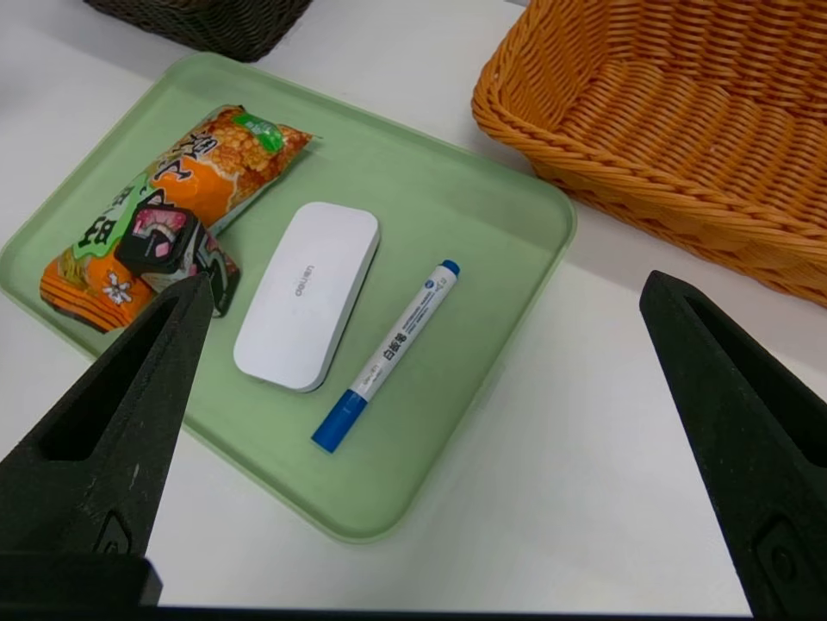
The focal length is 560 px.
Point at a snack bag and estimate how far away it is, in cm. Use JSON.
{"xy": [202, 182], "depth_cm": 37.9}
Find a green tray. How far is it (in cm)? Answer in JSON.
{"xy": [462, 210], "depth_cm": 39.9}
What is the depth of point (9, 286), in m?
0.439
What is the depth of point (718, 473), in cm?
8.9
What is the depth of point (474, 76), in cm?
45.4
